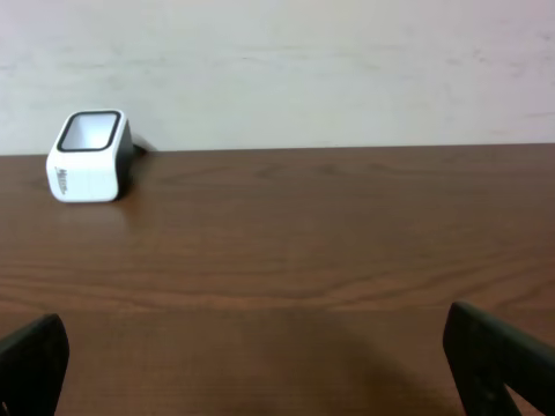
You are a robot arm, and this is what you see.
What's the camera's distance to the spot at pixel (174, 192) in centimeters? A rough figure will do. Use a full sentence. The distance from the camera to the spot at pixel (174, 192) is 49 cm.
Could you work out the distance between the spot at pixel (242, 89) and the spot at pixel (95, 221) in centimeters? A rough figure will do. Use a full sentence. The real-world distance between the spot at pixel (242, 89) and the spot at pixel (95, 221) is approximately 28 cm.
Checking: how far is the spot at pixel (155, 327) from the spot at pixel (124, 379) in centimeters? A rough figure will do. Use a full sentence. Taking depth into account, the spot at pixel (155, 327) and the spot at pixel (124, 379) are 5 cm apart.
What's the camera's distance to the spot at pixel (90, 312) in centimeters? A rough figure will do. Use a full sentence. In this image, the depth of the spot at pixel (90, 312) is roughly 31 cm.
